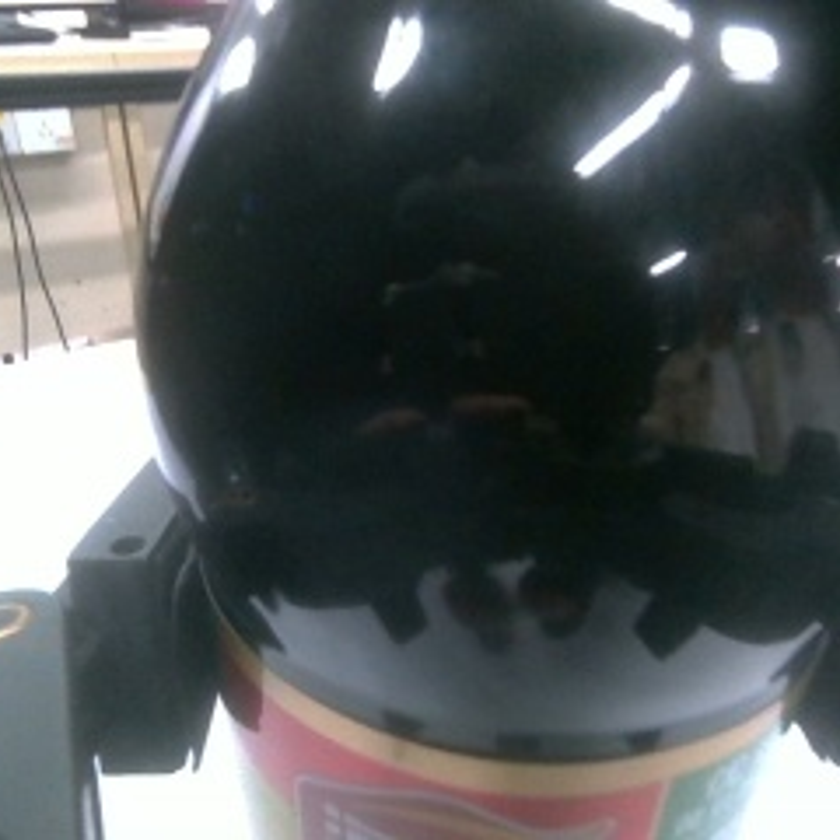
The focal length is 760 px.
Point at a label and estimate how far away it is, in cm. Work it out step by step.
Location: (344, 782)
Opposite edges: (239, 737), (746, 799)
Apparent size = sqrt((746 - 239)^2 + (799 - 737)^2) = 511 px
Physical size: about 5.1 cm
Depth = focal length * physical size / apparent size = 760 * 5.1 / 511 = 7.6 cm
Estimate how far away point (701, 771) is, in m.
0.068
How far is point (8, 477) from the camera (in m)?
0.305
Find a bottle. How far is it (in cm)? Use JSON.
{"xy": [554, 292], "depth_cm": 4.9}
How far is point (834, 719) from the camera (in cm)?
7.9
